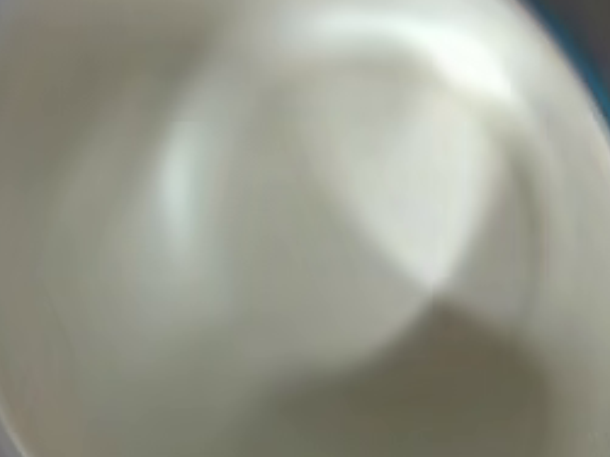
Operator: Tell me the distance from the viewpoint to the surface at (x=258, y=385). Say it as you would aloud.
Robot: twenty-two centimetres
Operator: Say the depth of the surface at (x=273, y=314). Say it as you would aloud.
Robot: twenty-two centimetres
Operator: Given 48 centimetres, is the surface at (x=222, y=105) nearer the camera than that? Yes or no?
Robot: yes
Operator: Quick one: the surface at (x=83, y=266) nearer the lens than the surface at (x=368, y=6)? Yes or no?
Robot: no
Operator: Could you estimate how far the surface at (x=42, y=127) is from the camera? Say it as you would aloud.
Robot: twenty-one centimetres
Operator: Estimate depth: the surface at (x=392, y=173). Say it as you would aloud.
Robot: twenty centimetres
